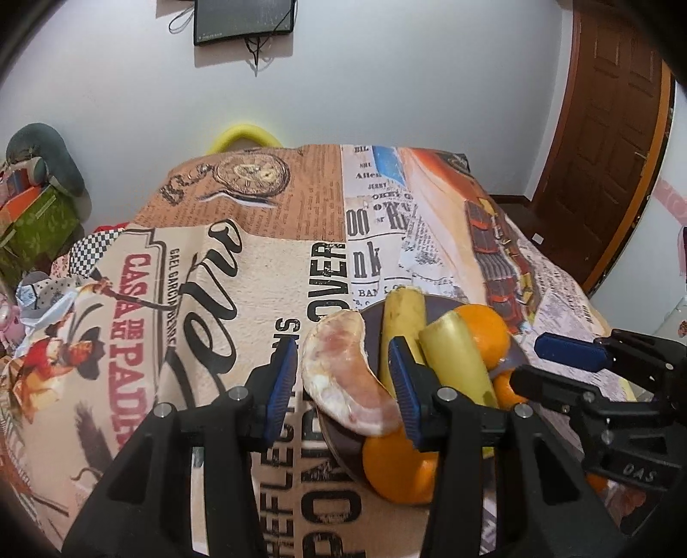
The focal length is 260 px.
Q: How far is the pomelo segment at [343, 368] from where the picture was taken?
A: 0.160 m
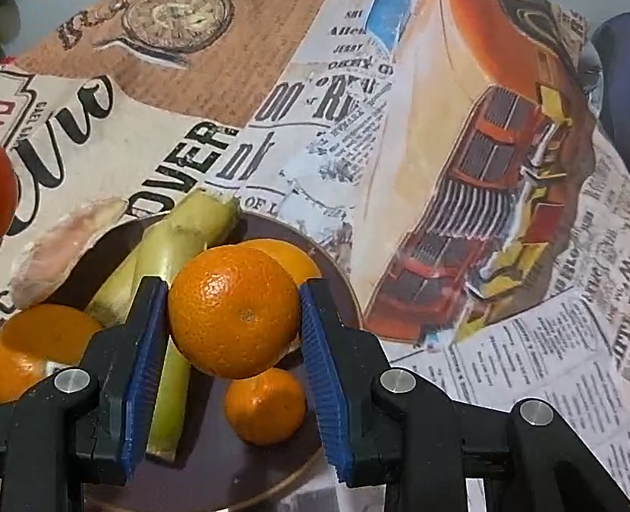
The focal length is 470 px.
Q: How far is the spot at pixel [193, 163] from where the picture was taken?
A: 0.357 m
